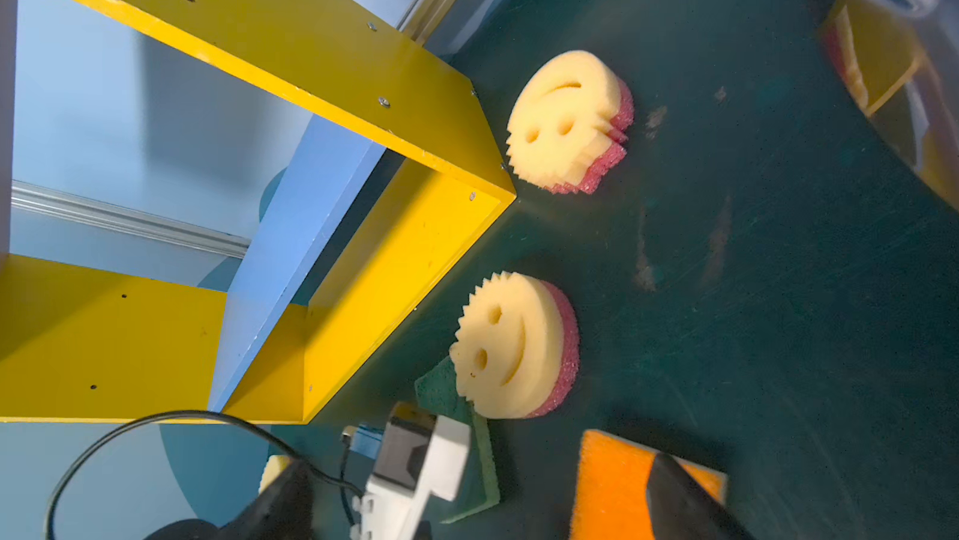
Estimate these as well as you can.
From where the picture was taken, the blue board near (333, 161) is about 37.4 centimeters away.
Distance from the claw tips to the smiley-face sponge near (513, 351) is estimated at 19.5 centimeters.
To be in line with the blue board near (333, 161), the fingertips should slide 12.4 centimeters to the left.
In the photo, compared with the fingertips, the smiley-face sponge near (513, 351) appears higher.
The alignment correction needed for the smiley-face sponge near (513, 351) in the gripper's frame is 3.2 centimeters to the right and 10.3 centimeters down.
